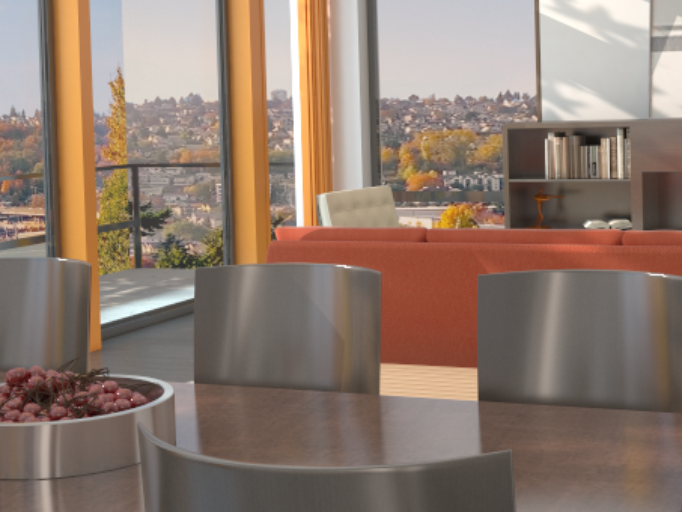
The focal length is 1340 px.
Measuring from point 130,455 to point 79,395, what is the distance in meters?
0.16

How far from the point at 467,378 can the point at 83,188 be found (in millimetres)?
3346

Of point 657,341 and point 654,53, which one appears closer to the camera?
point 657,341

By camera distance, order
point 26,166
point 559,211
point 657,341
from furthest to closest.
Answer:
1. point 559,211
2. point 26,166
3. point 657,341

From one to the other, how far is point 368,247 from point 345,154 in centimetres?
524

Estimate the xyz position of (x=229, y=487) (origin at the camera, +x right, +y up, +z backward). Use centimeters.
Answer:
(-12, -24, -146)

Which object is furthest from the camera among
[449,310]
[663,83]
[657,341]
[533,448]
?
[663,83]

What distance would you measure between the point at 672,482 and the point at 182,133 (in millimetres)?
6800

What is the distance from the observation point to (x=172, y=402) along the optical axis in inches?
101

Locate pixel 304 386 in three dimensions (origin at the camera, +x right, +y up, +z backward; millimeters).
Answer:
(-83, -302, -3165)

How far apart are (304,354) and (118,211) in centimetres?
508

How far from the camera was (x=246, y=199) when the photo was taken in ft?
30.3

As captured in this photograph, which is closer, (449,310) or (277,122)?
(449,310)

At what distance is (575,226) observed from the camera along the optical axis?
372 inches

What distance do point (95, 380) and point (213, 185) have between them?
21.0 ft

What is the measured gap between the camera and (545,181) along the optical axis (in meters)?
9.12

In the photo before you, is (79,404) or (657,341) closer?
(79,404)

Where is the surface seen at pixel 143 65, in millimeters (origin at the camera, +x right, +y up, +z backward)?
(-1220, 1180, -8266)

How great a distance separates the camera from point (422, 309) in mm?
5132

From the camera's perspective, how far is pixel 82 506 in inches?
86.7

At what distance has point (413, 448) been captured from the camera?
8.12 ft

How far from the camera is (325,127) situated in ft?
33.5

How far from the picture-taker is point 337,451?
8.13 ft
